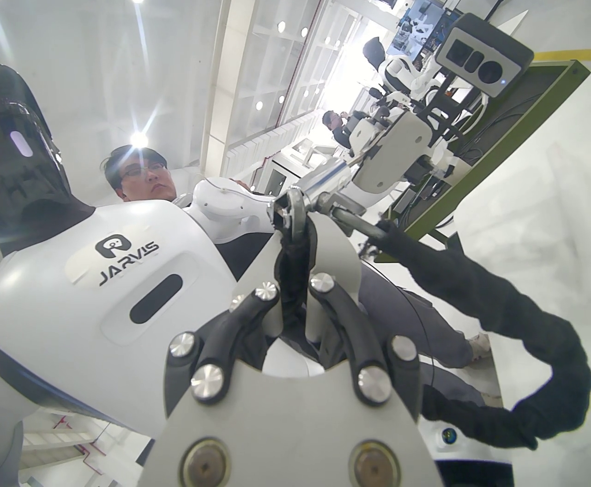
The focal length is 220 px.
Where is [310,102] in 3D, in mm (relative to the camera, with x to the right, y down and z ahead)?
(476, -4099, 6710)

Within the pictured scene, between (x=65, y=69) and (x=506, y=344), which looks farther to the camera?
(x=65, y=69)

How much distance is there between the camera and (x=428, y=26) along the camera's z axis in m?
3.472

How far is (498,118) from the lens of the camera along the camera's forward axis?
66.6 centimetres

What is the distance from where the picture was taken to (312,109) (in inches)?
270.20

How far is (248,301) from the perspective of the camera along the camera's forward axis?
82mm

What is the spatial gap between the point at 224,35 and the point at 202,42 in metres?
0.464

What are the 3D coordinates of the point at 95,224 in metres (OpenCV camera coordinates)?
(-0.254, -0.014, 0.269)

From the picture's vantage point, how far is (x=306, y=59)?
5.633 meters

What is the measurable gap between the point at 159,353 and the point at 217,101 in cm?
504.8

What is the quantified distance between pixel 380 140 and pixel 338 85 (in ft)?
24.466

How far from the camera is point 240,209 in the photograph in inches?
18.42

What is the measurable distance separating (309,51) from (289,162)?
2.821m

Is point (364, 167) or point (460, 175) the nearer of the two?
point (364, 167)

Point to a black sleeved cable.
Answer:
(484,300)

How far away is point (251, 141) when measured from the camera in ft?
18.574

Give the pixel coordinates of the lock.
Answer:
(323, 181)

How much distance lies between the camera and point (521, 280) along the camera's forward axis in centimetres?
28.3

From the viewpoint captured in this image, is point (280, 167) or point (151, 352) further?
point (280, 167)
